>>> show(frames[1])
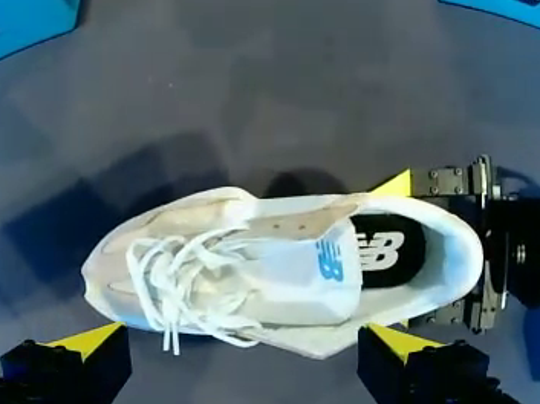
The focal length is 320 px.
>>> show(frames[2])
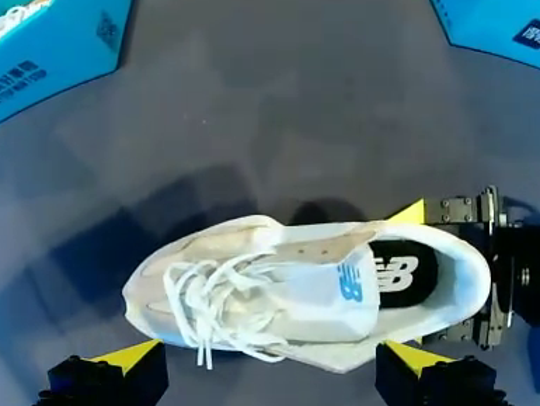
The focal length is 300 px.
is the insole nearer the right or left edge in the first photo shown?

Right

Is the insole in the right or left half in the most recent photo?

Right

